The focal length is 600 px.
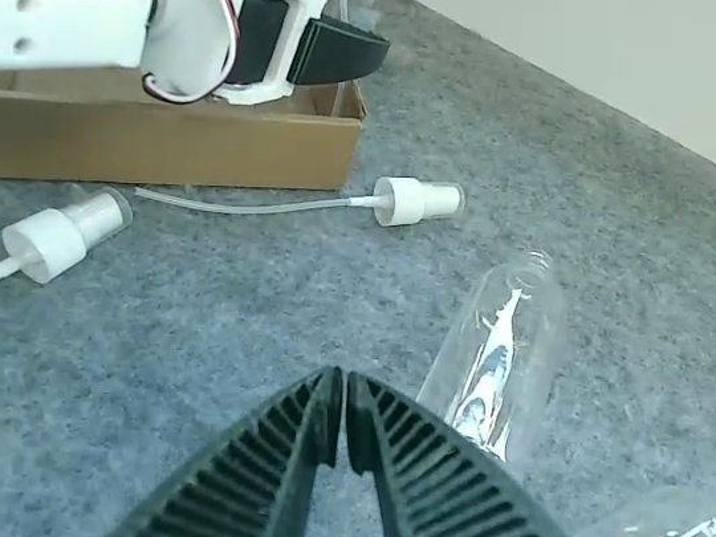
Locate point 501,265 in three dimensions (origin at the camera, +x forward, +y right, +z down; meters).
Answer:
(0.272, 0.066, -0.001)

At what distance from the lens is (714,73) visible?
362 mm

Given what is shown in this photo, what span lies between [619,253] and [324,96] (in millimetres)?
177

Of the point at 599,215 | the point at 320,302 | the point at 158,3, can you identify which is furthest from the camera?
the point at 599,215

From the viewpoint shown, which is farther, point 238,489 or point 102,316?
point 102,316

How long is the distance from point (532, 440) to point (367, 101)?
21.7cm

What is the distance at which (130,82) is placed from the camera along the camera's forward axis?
1.031ft

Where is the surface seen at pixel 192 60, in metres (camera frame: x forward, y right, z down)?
(0.182, -0.049, -0.062)

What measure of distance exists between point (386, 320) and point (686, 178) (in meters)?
0.250

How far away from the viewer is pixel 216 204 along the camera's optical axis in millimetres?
270

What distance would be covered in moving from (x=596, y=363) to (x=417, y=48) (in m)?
0.254

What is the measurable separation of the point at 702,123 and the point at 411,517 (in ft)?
1.292

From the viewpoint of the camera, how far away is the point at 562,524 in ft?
0.677

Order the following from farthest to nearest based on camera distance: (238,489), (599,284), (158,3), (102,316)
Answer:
(599,284) > (102,316) > (158,3) > (238,489)

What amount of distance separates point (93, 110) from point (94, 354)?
0.092 metres

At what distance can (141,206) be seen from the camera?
0.855 feet

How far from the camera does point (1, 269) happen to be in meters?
0.217

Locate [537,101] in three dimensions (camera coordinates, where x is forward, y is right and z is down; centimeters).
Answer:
(39.9, 12.1, -11.3)

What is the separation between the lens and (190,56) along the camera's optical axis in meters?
0.181

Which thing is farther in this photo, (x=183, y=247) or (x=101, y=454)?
(x=183, y=247)

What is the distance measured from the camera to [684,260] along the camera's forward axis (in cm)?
32.0

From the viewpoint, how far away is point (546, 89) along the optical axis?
413 mm

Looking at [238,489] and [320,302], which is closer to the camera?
[238,489]
